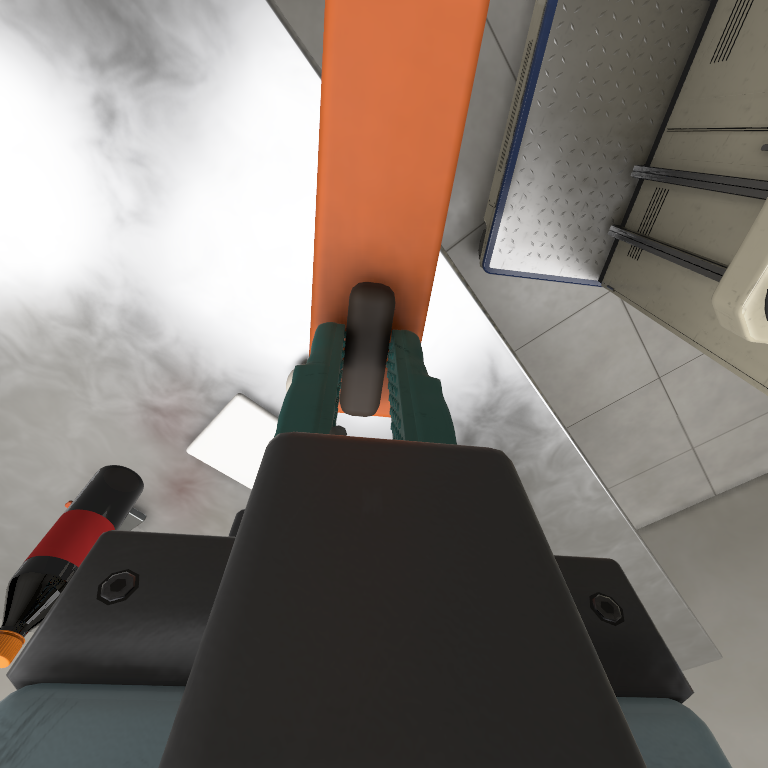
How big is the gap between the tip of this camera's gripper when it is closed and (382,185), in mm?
60

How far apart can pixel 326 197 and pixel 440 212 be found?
42 millimetres

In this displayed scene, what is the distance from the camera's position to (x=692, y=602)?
1.686 m

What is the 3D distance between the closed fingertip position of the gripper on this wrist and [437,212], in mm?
57

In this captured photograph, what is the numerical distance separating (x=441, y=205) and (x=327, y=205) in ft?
0.138

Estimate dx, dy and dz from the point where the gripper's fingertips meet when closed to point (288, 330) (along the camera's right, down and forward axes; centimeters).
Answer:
(-10.5, -4.7, 31.1)

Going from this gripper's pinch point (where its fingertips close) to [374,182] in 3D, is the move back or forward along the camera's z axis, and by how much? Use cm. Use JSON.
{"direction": "back", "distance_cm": 2.2}

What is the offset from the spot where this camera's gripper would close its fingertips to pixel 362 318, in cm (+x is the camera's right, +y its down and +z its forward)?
(-0.1, -0.9, -1.3)

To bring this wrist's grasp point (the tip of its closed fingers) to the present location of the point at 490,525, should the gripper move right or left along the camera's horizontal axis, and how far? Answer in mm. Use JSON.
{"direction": "right", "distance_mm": 18}

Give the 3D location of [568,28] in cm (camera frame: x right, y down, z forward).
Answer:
(39.7, -76.5, 87.4)

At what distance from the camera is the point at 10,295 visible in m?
0.447

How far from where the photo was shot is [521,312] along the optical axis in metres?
1.387

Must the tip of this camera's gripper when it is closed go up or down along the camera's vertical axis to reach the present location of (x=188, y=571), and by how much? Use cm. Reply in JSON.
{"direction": "down", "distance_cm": 4.2}

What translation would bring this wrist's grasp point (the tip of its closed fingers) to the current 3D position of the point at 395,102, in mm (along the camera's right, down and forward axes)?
(11, -77, -34)

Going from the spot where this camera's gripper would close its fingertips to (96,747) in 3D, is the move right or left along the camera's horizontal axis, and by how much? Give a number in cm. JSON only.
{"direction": "left", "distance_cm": 2.0}

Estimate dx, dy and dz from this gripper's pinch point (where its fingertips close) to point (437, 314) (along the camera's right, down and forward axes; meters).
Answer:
(0.069, -0.065, 0.306)

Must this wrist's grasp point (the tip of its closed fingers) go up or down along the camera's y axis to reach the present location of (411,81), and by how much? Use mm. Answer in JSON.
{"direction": "up", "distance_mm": 82}

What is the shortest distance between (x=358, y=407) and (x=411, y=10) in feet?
0.443

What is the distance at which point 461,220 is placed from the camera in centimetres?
122.5

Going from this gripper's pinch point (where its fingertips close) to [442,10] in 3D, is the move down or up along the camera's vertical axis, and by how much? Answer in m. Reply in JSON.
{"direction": "up", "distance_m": 0.096}
